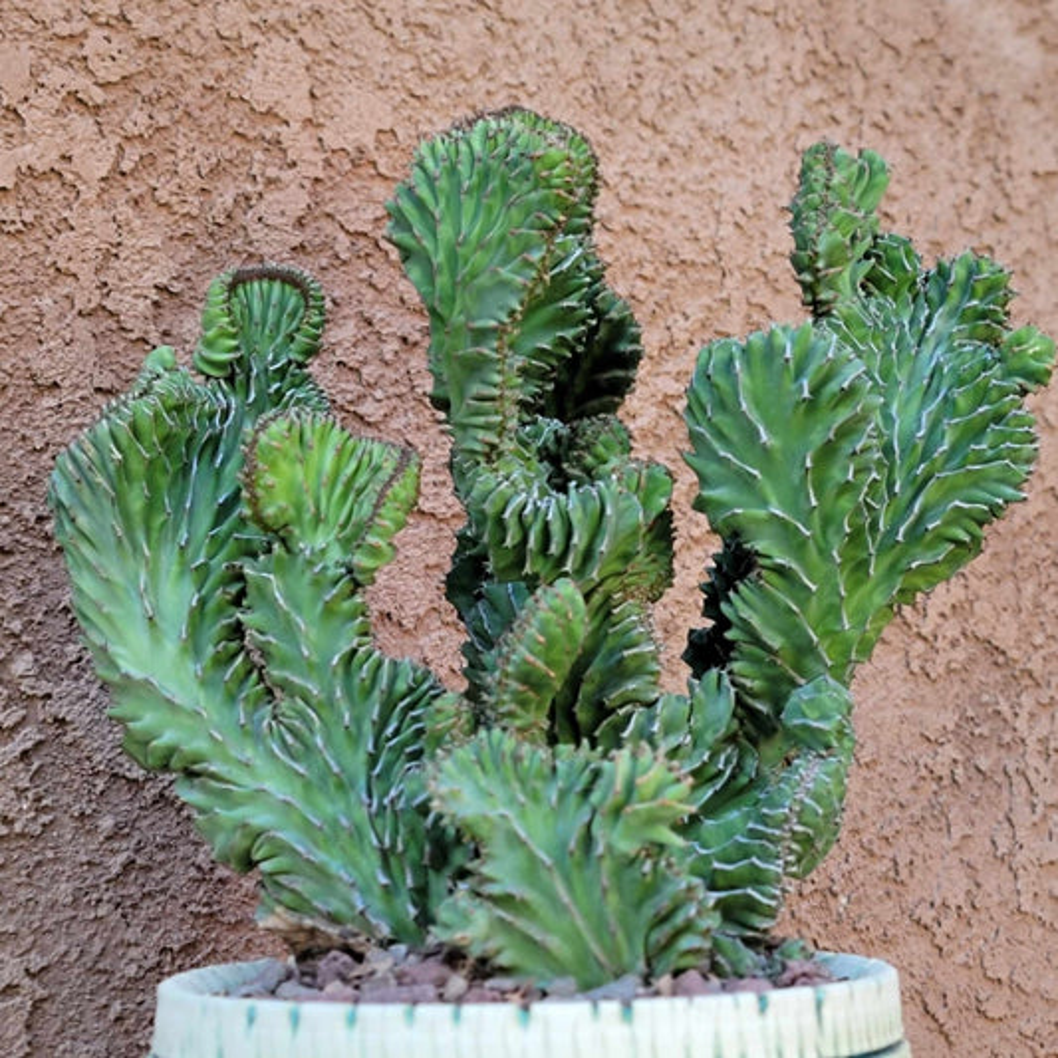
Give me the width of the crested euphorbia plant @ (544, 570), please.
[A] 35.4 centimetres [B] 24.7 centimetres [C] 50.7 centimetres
A
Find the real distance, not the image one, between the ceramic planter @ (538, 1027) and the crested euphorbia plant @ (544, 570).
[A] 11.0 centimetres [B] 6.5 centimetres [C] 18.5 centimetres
C
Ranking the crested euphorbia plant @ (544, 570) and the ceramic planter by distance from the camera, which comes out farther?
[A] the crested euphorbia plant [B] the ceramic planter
A
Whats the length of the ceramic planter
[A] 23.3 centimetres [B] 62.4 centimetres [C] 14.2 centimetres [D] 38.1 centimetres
A
